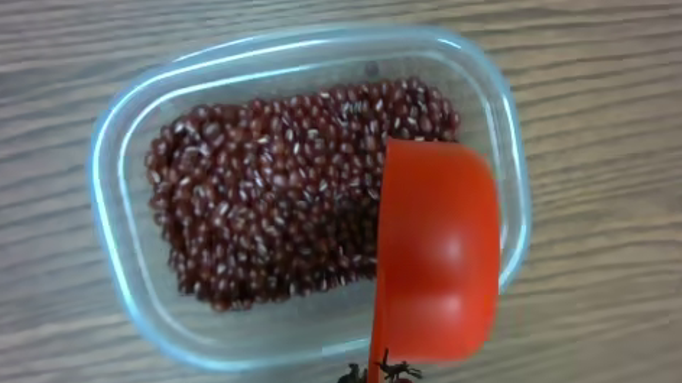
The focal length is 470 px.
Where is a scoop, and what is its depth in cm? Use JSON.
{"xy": [438, 268], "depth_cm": 10.7}
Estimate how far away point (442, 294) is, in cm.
10.8
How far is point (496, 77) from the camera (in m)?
0.18
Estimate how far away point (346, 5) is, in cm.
23.6
